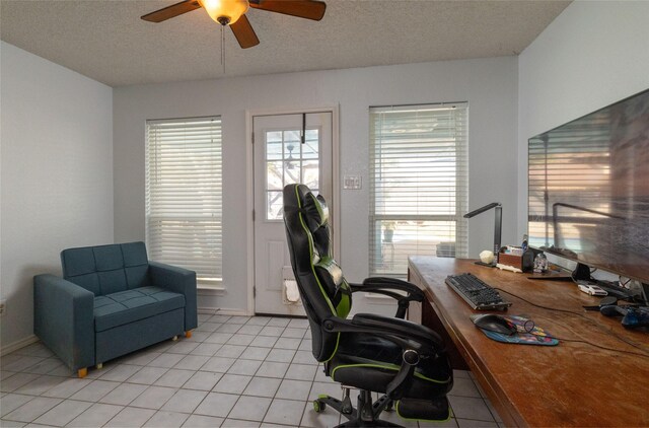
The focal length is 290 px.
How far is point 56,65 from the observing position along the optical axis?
2641 millimetres

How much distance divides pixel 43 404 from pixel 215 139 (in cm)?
241

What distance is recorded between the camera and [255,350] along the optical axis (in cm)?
233

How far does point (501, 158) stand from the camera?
101 inches

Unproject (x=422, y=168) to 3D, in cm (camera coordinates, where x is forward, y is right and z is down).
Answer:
(271, 93, -43)

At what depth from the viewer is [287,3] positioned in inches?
59.2

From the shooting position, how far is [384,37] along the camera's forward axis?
2227mm

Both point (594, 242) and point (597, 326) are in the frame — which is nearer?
point (597, 326)

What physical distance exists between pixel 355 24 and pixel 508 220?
6.86 ft

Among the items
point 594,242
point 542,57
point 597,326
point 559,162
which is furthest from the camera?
point 542,57

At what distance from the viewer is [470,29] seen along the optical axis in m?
2.14

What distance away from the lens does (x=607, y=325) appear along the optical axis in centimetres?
103

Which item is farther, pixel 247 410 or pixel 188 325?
pixel 188 325

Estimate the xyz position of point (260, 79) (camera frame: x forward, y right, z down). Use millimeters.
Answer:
(2914, -658, -1373)

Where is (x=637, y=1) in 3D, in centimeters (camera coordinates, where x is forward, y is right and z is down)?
(137, 150, -102)

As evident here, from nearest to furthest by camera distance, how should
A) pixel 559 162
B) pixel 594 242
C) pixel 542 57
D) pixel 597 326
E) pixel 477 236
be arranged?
pixel 597 326, pixel 594 242, pixel 559 162, pixel 542 57, pixel 477 236

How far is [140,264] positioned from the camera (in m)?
2.71

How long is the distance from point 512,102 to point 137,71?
3542 millimetres

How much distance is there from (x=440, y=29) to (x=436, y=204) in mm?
1421

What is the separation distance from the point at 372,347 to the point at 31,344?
9.84ft

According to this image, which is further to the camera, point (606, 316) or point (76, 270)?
point (76, 270)

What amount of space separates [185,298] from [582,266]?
281 centimetres

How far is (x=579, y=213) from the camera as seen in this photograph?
139 centimetres
